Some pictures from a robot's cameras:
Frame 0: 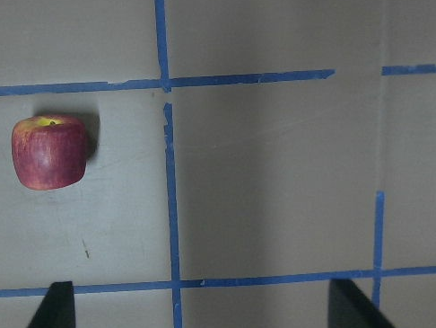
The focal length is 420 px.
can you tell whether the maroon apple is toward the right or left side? Left
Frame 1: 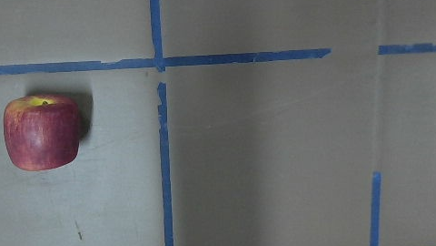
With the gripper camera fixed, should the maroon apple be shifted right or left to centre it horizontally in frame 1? Right
